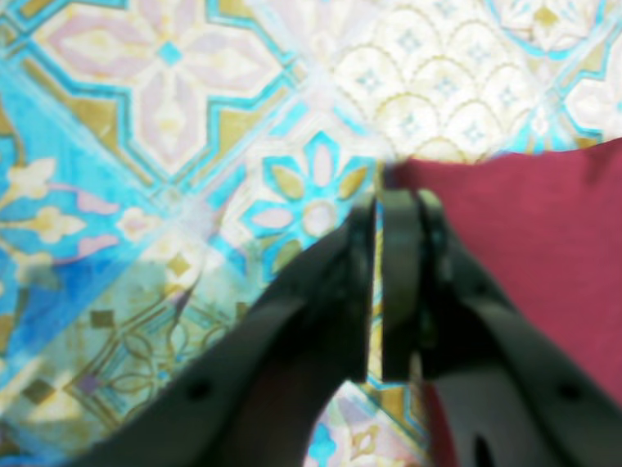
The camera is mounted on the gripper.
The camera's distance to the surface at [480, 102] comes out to 219 millimeters.
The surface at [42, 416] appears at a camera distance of 185 millimeters.
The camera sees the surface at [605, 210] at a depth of 217 millimeters.
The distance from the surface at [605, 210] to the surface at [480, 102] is 90 millimeters.
